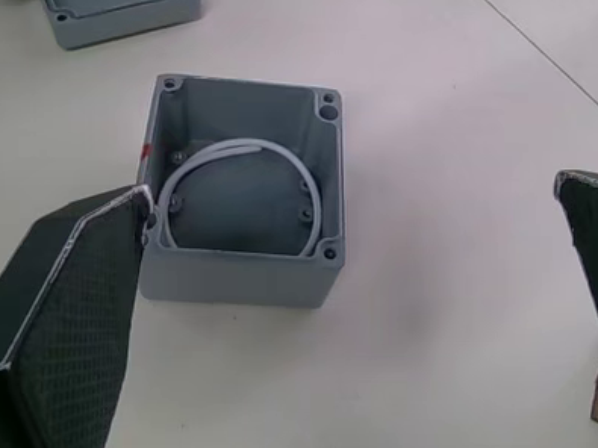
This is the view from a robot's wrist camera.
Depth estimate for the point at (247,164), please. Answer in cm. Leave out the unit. 20.7
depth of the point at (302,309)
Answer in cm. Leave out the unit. 22.4
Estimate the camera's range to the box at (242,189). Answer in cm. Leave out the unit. 20.6
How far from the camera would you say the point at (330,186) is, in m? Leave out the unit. 0.206
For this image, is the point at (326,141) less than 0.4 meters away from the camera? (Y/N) Y
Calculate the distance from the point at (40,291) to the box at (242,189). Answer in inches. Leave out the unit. 5.5
